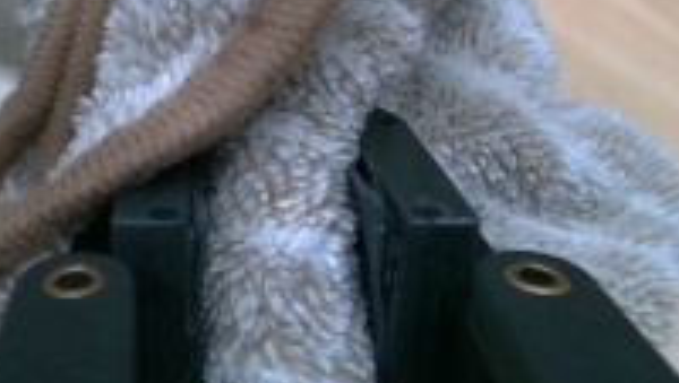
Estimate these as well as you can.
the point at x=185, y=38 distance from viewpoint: 8.4cm.
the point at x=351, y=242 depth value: 8.7cm.
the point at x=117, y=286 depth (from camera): 6.6cm.
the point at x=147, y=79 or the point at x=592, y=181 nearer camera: The point at x=147, y=79.
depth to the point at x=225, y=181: 8.6cm.
